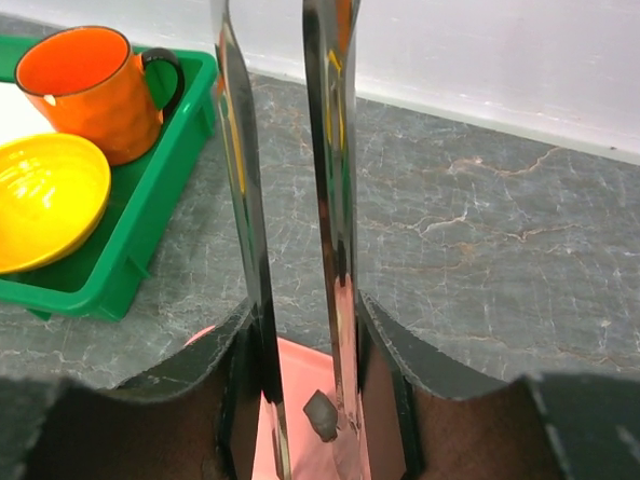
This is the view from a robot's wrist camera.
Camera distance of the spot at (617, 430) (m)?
0.031
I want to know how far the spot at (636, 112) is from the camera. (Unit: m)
0.363
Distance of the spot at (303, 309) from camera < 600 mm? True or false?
true
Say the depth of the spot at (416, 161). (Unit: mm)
374
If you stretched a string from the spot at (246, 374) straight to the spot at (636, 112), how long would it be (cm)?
41.6
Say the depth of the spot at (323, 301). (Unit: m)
0.307
